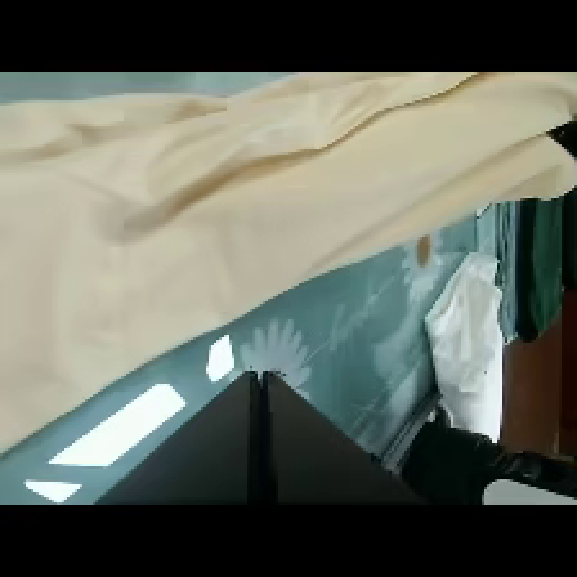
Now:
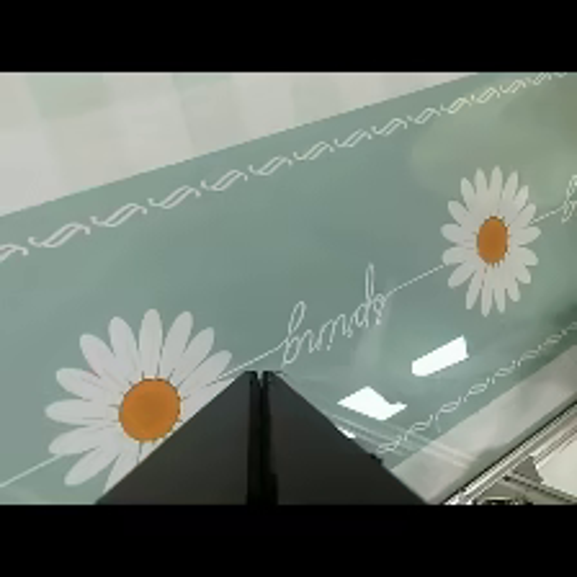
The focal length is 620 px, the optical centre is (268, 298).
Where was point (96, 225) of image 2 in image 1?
out of view
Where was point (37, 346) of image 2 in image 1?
out of view
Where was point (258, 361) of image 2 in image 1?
out of view
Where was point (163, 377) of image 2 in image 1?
out of view
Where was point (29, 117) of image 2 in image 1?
out of view
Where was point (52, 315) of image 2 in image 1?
out of view
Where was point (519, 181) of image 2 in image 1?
[294, 328]
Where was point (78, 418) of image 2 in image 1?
out of view
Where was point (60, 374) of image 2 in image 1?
out of view
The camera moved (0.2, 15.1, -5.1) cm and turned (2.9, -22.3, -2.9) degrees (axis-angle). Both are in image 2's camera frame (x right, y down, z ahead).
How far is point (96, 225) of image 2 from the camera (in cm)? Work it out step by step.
Same point in image 1: out of view, so can't triangulate
Depth ≈ 33.4 cm
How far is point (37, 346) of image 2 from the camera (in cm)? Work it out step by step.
Same point in image 1: out of view, so can't triangulate
Depth ≈ 32.4 cm
